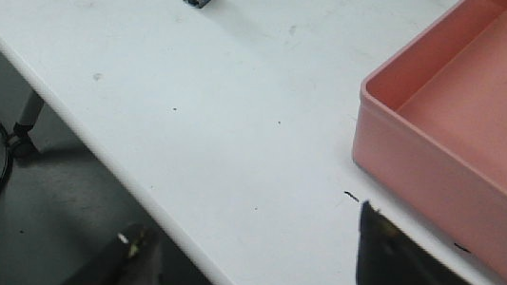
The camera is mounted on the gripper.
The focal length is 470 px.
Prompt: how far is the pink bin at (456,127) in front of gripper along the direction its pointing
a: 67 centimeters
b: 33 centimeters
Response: b

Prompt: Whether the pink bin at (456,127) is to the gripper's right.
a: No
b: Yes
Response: b

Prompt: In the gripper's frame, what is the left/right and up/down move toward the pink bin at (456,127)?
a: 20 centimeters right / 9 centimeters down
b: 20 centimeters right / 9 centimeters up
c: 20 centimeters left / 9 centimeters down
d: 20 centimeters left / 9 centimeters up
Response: a

